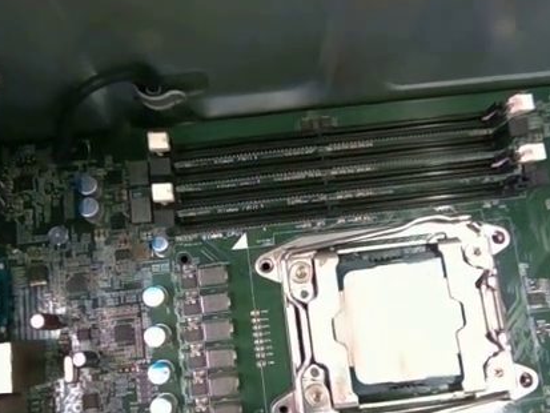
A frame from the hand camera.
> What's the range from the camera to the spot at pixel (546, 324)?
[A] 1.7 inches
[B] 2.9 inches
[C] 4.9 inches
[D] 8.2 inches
D
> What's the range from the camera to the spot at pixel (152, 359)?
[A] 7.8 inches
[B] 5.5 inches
A
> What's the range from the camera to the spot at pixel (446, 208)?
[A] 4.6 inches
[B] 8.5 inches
B
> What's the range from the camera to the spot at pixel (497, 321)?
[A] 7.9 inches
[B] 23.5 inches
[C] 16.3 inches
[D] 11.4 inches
A
